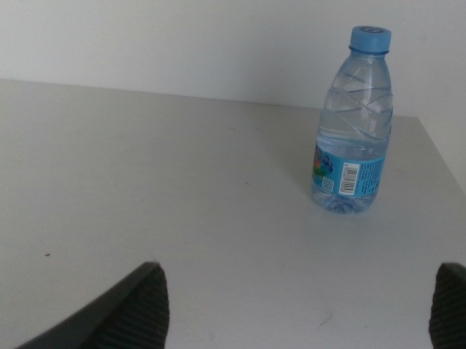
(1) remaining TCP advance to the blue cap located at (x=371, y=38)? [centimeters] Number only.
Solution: 26.1
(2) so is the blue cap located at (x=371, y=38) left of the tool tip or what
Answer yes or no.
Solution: No.
